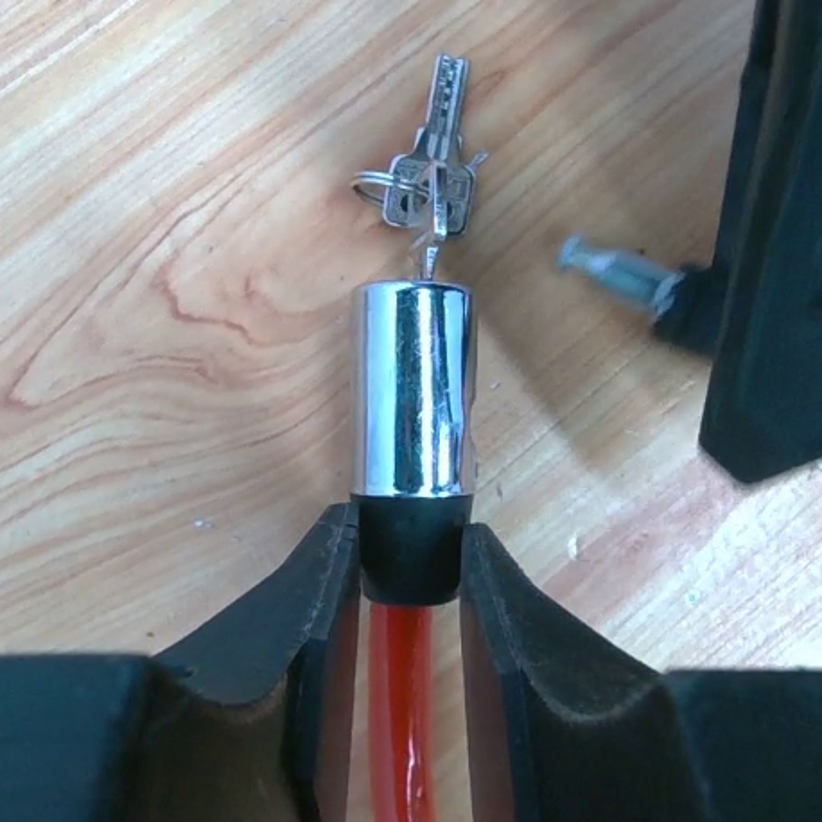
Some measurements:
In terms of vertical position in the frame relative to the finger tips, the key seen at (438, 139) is further up.
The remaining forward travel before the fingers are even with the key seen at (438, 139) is 3.0in.
